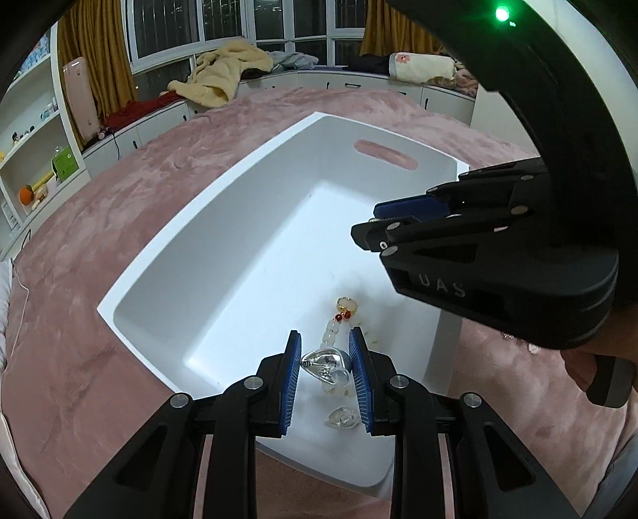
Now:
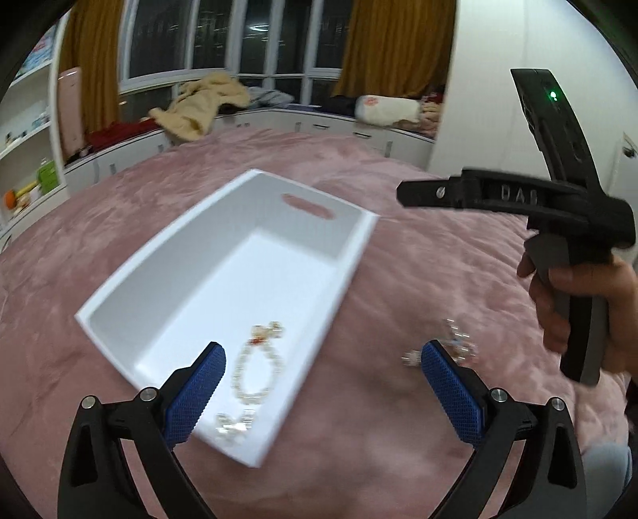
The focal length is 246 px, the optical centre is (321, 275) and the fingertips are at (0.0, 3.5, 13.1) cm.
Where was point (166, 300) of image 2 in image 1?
[220, 275]
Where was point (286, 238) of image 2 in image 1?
[357, 192]
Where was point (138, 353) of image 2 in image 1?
[184, 349]
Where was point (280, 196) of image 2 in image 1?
[351, 142]
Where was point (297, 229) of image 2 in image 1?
[371, 181]
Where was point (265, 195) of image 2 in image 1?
[333, 141]
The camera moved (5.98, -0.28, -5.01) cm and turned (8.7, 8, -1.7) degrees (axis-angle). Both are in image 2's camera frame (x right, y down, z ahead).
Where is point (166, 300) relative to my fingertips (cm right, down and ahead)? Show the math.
Same point in image 1: (220, 275)
Lens distortion: too large to triangulate
Depth ~ 23.2 cm
Right of the camera ~ -17.3 cm
Down from the camera ~ 2.7 cm
From the fingertips = (right, down, depth) - fingertips = (-17.3, 2.7, 23.2) - (0.0, 3.5, 13.1) = (-17.3, -0.8, 10.1) cm
Between the fingers? no
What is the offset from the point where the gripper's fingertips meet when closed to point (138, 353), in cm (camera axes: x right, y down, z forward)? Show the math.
Same point in image 1: (184, 349)
Lens distortion: too large to triangulate
Depth ~ 20.3 cm
Right of the camera ~ -20.1 cm
Down from the camera ~ 8.6 cm
From the fingertips = (right, down, depth) - fingertips = (-20.1, 8.6, 20.3) - (0.0, 3.5, 13.1) = (-20.1, 5.1, 7.2) cm
Between the fingers? no
